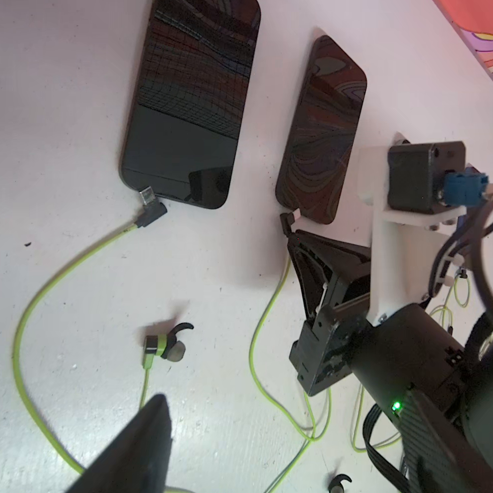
<question>Is the phone at (178,154) positioned less than 40cm from the arm's fingertips? (yes/no)</question>
<answer>yes</answer>
